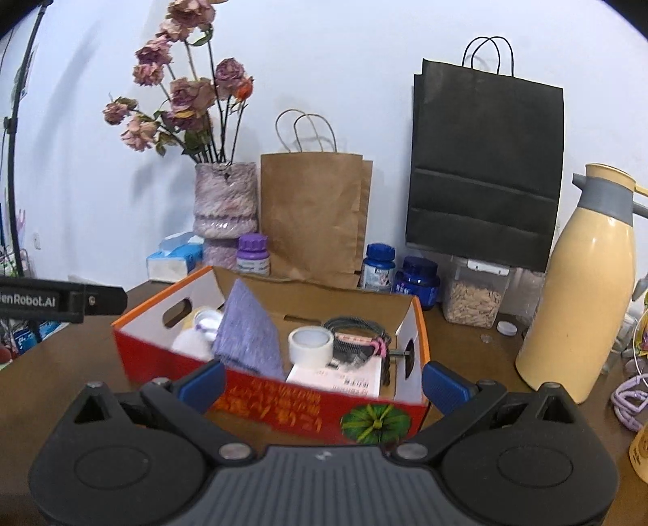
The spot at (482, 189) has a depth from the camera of 0.40 m.
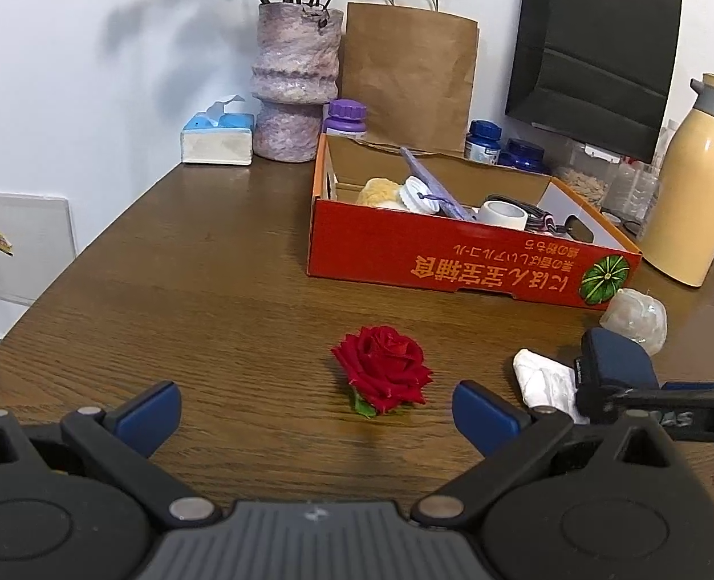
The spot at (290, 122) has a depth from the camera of 0.58 m.
